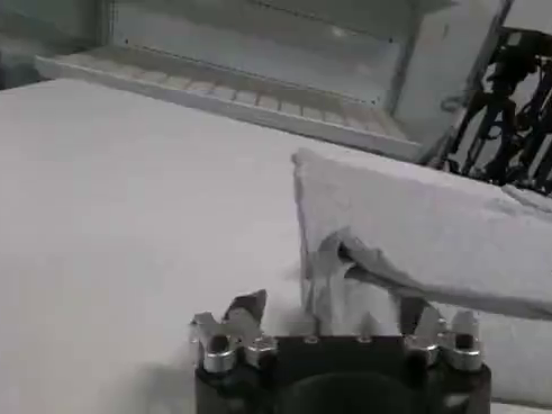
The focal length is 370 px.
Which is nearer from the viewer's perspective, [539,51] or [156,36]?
[539,51]

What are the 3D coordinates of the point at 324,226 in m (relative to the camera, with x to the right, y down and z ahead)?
(0.045, 0.018, 0.336)

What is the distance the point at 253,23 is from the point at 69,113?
850 mm

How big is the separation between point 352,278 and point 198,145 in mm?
263

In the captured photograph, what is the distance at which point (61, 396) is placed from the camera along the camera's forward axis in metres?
0.164

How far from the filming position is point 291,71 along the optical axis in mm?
1213

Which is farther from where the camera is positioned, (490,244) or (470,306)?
(490,244)

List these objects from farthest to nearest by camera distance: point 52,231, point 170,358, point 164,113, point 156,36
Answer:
1. point 156,36
2. point 164,113
3. point 52,231
4. point 170,358

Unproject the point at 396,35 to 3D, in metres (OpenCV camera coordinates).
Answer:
(0.382, -0.543, 1.148)

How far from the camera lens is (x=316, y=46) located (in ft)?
3.849

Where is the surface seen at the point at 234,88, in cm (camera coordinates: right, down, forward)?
(-10.9, -31.8, 101.4)

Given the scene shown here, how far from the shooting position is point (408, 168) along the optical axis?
1.786 ft

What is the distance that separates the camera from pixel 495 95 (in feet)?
3.314

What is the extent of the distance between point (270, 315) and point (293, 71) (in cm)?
111.0

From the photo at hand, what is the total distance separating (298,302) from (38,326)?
0.464 ft

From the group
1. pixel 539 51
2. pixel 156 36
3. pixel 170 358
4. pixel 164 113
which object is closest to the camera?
pixel 170 358

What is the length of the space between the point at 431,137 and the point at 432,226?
1.865 ft

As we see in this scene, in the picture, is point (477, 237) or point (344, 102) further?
point (344, 102)

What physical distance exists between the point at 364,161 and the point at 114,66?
71.6 cm

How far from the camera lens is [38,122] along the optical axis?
40.8cm

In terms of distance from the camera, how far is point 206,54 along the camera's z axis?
1.194 metres

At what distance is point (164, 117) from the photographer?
51.0cm

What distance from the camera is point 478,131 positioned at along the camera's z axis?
1031 millimetres
